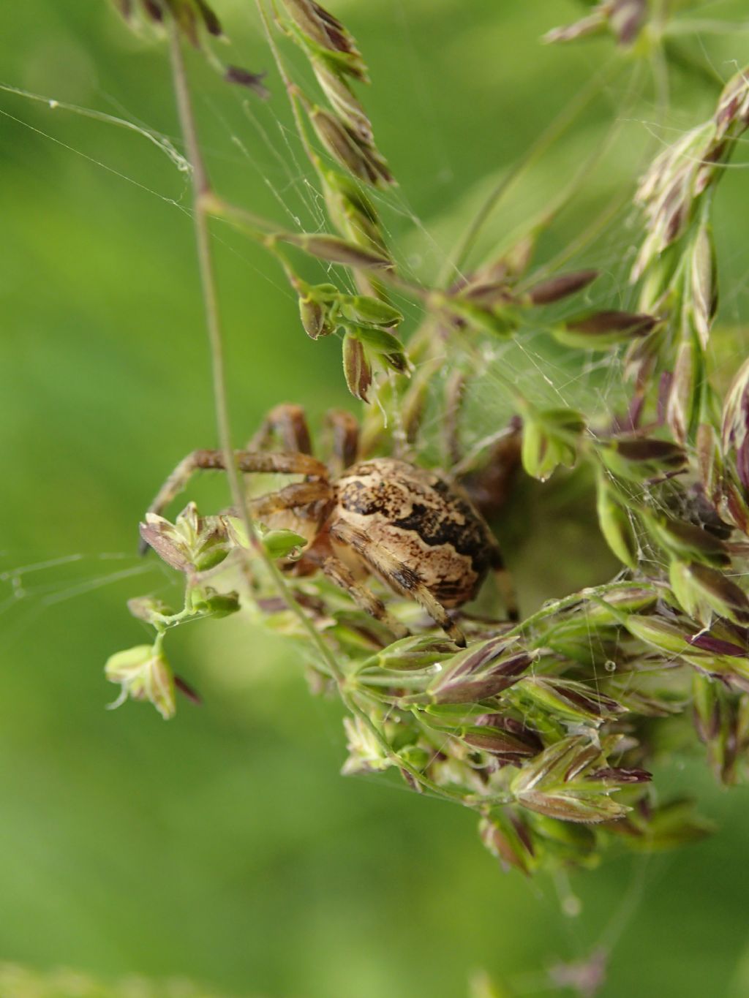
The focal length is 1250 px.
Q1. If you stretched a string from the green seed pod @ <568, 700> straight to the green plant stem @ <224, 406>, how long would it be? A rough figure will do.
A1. roughly 2 cm

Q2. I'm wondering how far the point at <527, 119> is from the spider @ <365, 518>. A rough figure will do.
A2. roughly 4 cm

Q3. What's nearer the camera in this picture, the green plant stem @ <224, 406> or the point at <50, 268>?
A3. the green plant stem @ <224, 406>

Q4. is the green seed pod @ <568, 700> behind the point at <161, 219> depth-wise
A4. no

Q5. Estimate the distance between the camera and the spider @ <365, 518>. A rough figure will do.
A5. roughly 6 cm

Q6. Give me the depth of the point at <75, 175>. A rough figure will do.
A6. roughly 8 cm

